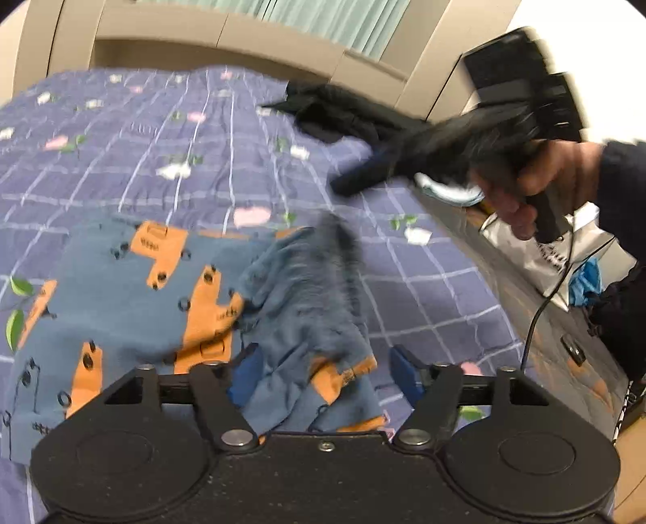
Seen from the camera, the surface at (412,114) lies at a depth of 175.3 centimetres.
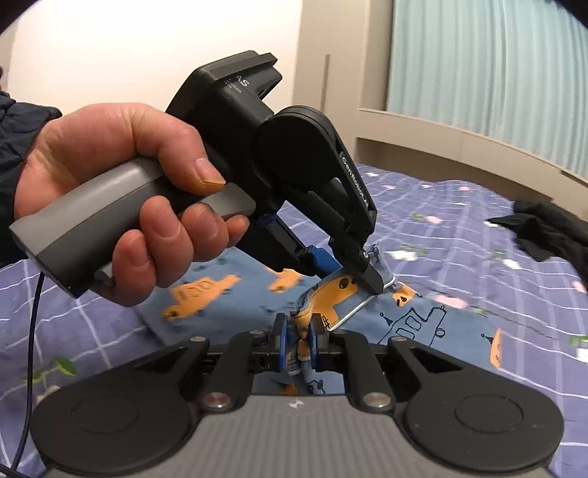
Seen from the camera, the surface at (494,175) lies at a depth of 129.4 centimetres.
